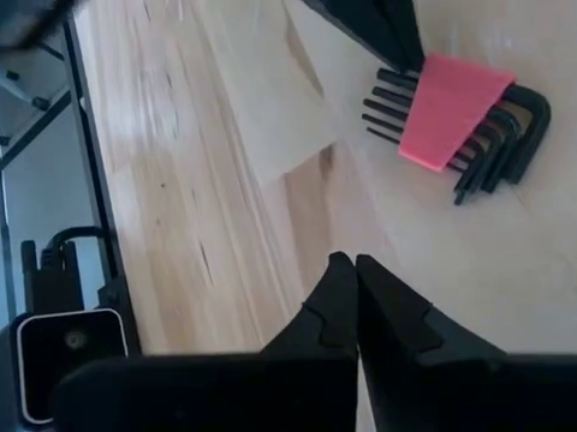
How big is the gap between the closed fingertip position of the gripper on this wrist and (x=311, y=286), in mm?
45

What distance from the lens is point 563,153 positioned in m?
0.110

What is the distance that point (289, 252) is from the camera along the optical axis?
15.9cm

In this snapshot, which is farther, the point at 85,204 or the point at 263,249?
the point at 85,204

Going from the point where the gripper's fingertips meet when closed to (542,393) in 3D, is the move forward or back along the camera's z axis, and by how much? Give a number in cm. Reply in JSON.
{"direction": "back", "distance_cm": 7.4}

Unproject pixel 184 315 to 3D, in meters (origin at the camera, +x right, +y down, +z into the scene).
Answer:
(-0.048, 0.046, 0.186)

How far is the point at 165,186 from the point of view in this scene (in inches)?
8.10

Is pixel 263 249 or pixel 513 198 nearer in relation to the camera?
pixel 513 198

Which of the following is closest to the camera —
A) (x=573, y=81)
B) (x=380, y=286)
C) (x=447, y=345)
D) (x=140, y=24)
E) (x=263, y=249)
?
(x=447, y=345)

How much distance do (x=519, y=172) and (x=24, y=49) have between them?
0.503 ft

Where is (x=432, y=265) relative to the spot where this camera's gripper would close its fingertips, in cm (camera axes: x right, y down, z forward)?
(2.8, -0.2, 1.9)

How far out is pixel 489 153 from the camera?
11.8cm

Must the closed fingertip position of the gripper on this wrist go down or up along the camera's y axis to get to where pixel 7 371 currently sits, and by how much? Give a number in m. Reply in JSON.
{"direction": "down", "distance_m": 0.041}

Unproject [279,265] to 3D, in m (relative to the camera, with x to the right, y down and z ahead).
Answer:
(-0.003, 0.020, 0.161)

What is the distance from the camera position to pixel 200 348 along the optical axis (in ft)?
0.586

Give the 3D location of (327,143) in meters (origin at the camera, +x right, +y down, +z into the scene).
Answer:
(0.016, -0.029, 0.156)

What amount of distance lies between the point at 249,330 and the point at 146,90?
0.148 meters

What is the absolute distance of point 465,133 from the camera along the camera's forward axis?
0.118 m

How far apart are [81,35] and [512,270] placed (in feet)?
0.977

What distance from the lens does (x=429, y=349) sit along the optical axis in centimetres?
6.0

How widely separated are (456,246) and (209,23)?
16.6 centimetres

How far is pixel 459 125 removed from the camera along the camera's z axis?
119 millimetres

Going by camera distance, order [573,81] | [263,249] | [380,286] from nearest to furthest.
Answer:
[380,286] → [573,81] → [263,249]

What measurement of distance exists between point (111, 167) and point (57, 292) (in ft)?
0.258

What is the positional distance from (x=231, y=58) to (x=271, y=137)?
0.051 meters

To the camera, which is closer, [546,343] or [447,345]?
[447,345]

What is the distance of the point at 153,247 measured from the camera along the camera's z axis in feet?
0.671
